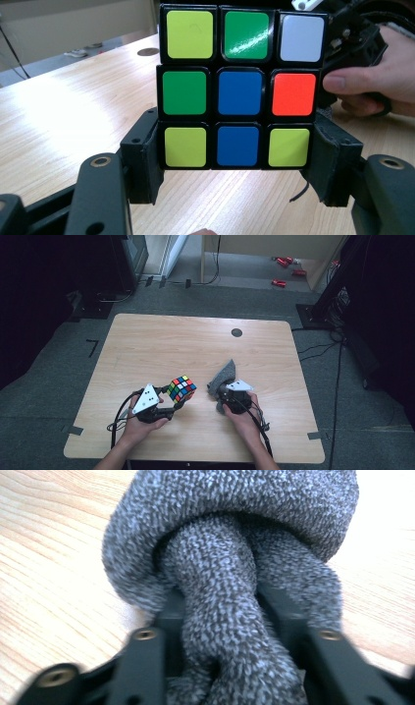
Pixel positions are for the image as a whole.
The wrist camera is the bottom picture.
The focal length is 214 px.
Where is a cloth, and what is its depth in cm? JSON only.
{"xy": [220, 632], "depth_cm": 6.4}
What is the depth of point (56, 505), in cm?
15.9
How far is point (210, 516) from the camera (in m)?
0.077
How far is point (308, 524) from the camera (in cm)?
8.0
